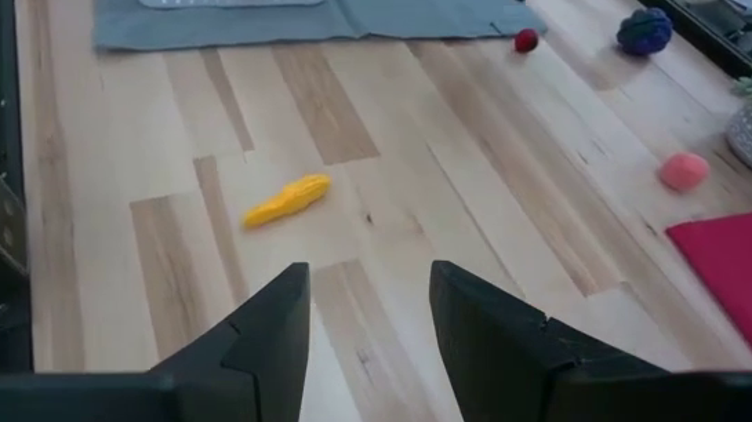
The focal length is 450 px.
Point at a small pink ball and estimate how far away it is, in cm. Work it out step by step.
Position in the image: (683, 171)
Opposite edges: (671, 158), (697, 184)
Apparent span = sqrt((697 - 671)^2 + (184 - 158)^2) = 37 px
True span: about 3.0 cm
Distance from the camera = focal length * true span / apparent span = 450 * 3.0 / 37 = 36.5 cm
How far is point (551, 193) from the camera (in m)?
0.349
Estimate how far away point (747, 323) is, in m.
0.309
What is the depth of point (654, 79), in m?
0.486
